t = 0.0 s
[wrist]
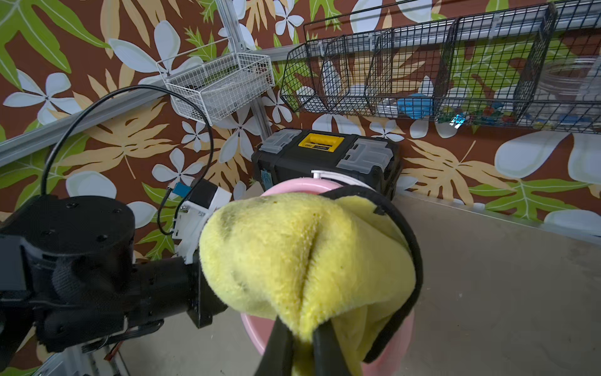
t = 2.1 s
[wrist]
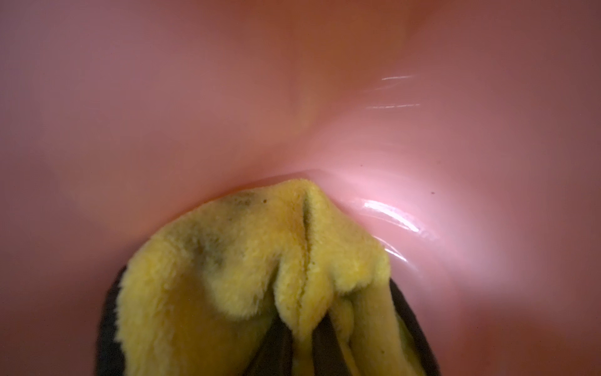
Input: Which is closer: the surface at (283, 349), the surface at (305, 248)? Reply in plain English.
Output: The surface at (283, 349) is the nearer one.
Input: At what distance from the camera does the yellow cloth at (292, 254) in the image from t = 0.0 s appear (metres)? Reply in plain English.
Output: The depth is 0.076 m.
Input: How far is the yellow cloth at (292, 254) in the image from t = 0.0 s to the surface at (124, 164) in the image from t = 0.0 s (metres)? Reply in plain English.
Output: Around 0.653 m.
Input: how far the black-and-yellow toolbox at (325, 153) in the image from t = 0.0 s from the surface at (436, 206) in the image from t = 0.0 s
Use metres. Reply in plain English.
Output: Around 0.341 m, point to point.
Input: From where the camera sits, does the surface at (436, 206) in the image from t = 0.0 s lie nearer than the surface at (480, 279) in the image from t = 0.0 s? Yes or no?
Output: no
